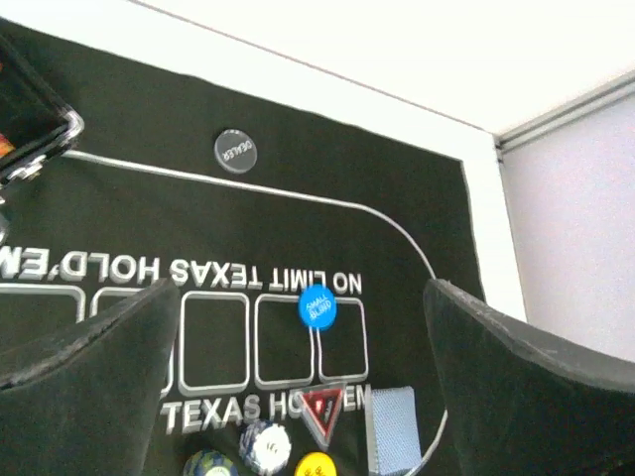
(1) Which half of the photo should I crop off to remove the part of the open black case at (0,164), left or right?
Solution: Left
(2) Does a rightward nudge carry the open black case at (0,164) away from the centre or toward the centre of the image?
Solution: Toward the centre
